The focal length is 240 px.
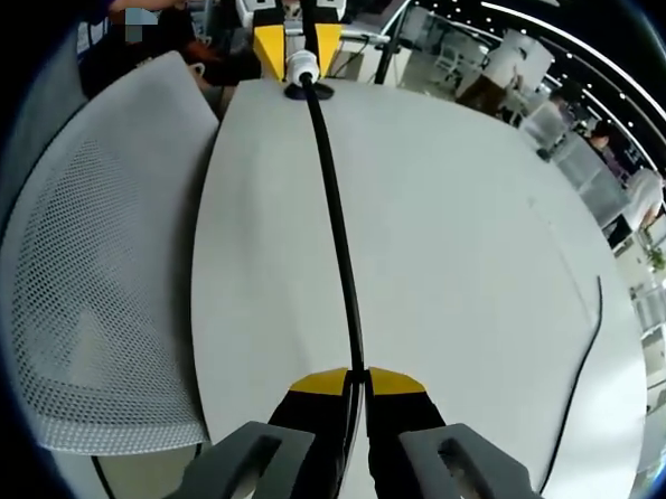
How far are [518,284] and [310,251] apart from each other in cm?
26.9

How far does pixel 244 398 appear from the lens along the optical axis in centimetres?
14.3

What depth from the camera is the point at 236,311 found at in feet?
0.591

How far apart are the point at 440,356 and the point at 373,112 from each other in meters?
0.439

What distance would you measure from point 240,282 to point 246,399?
0.323 feet

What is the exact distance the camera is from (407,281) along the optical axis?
0.220 m

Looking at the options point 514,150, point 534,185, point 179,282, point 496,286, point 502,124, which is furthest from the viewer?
point 502,124

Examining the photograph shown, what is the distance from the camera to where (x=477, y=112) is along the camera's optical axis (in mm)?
628

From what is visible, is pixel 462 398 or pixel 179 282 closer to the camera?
pixel 462 398

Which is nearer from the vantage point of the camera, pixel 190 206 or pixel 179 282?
pixel 179 282

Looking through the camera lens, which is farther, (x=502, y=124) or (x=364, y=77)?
(x=364, y=77)

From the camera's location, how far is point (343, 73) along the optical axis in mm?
1738

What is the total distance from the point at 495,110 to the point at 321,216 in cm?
382.5

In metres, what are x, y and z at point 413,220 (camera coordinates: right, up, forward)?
(0.094, 0.034, 0.265)

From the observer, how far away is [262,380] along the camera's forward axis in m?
0.154

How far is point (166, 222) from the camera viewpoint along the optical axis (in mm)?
206

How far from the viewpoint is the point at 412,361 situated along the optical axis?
0.177 metres

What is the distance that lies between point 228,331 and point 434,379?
0.178 metres

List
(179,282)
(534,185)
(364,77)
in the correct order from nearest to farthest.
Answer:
(179,282), (534,185), (364,77)

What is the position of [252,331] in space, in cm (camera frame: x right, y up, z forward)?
(-6.5, -6.5, 17.4)

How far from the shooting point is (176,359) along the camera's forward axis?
151 mm

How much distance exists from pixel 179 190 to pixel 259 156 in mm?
113

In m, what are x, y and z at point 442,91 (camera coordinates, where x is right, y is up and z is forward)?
(1.875, 2.836, 3.189)
